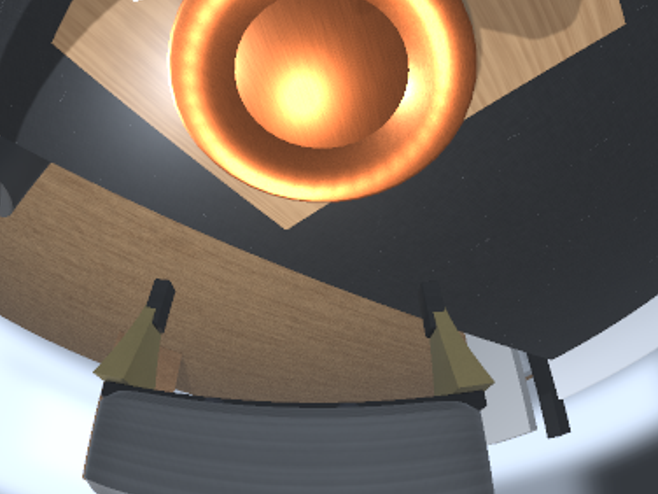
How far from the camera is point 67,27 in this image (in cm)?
18.2

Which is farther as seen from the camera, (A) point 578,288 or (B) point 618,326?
(B) point 618,326

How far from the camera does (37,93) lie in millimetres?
225

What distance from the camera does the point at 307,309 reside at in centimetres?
224.0

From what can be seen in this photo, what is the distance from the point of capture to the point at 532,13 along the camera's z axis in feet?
0.610

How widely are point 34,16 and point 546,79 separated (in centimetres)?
44.9

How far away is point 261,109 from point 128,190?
181mm

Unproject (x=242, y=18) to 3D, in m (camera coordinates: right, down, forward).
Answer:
(-0.060, -0.156, 0.195)

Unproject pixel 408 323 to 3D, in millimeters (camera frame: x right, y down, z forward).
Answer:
(573, 554, 2412)

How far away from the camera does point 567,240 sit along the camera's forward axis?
0.388m

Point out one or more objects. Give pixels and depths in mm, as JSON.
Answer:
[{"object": "plate", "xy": [322, 62], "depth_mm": 225}]

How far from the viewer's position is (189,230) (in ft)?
5.493

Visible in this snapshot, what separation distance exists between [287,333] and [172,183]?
7.607 feet

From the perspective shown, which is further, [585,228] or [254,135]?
[585,228]

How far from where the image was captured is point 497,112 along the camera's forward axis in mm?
259

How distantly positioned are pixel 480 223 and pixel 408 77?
197 millimetres

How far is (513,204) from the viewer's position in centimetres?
33.9

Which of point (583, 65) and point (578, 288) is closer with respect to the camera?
point (583, 65)
